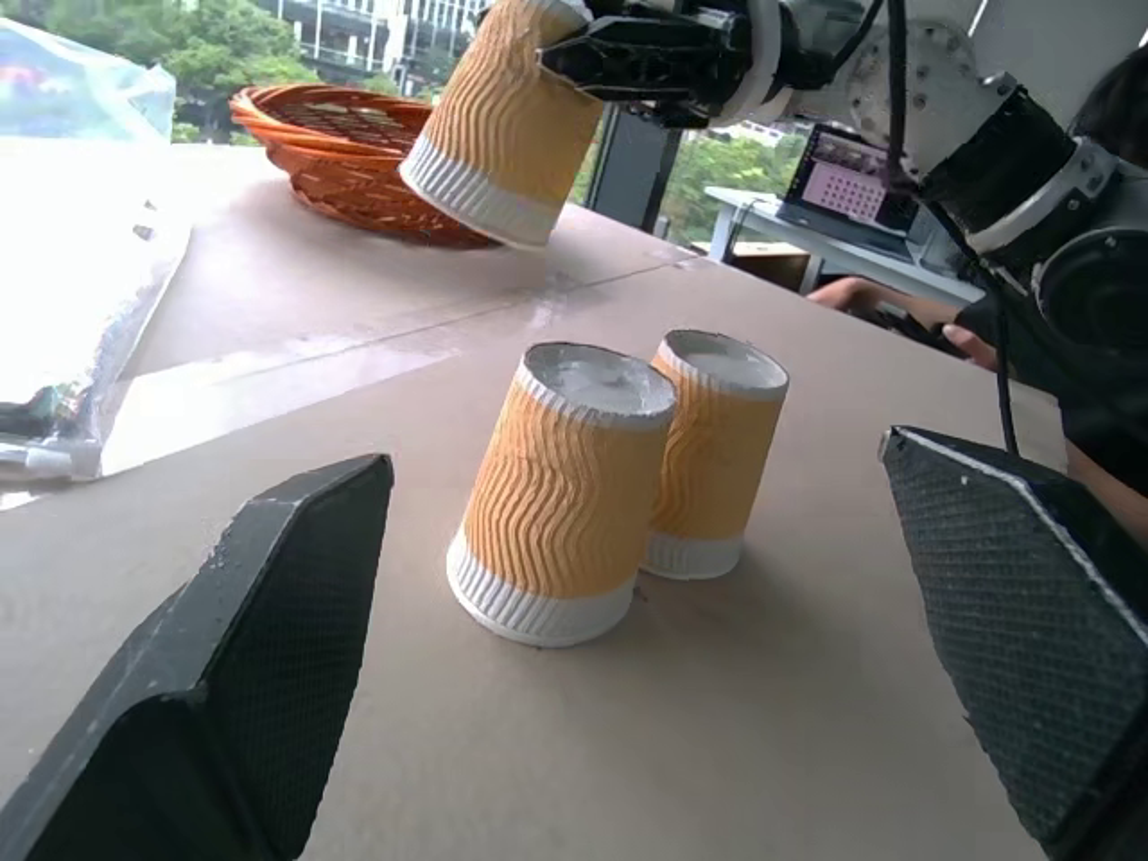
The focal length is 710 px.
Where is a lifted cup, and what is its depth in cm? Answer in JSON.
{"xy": [497, 110], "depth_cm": 29.5}
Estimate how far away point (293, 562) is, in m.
0.07
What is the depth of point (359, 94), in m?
0.55
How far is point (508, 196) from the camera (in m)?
0.32
